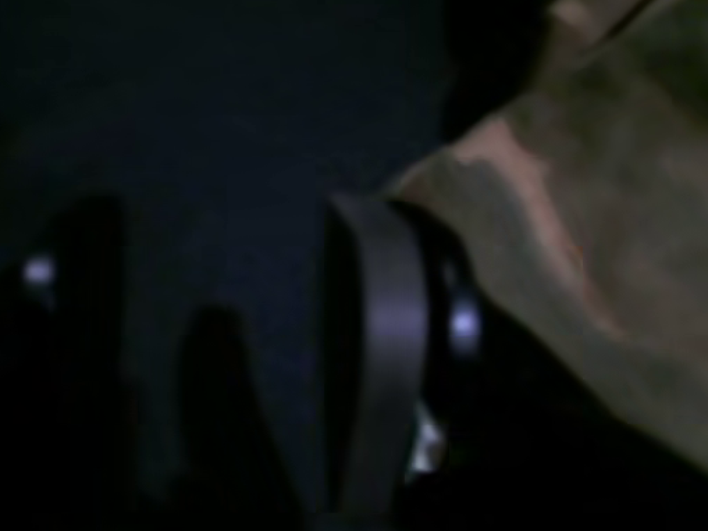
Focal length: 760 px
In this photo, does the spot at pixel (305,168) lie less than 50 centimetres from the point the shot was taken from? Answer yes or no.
Yes.
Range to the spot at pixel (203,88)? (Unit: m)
0.245 metres.
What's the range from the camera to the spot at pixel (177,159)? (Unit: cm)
23.8 centimetres.
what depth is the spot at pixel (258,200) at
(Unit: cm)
23.1 centimetres.
